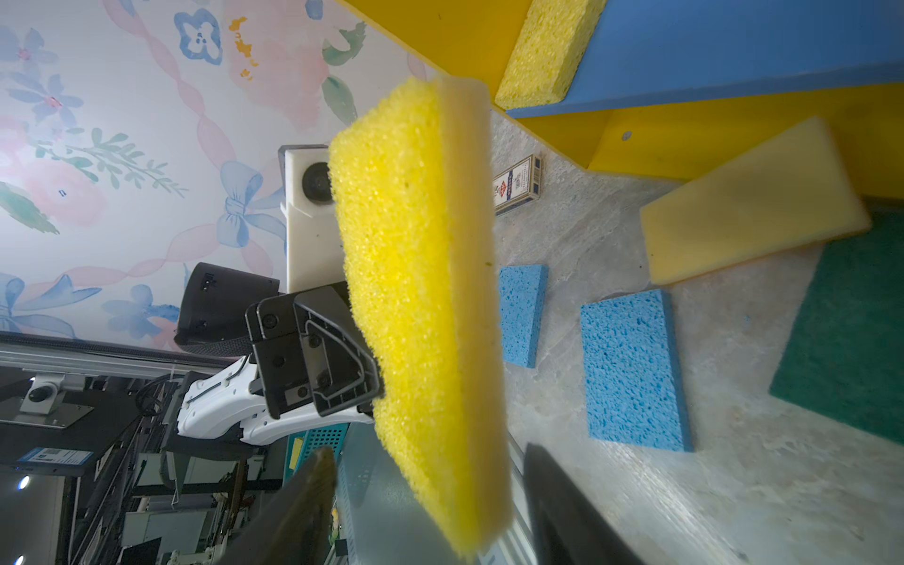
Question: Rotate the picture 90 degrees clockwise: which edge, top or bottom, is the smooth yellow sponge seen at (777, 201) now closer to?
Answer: bottom

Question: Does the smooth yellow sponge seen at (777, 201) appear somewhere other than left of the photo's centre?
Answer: yes

